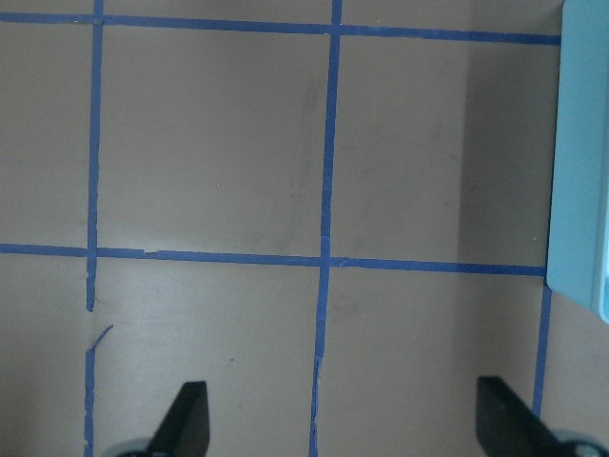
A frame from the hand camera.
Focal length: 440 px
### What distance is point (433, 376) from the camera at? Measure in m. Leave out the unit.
0.477

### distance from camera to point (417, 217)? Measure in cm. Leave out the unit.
46.5

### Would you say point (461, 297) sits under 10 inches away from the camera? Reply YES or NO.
NO

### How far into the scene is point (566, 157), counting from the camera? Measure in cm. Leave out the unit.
43.8

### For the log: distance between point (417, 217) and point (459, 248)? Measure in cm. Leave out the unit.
5.5

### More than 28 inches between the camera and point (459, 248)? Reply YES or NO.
NO

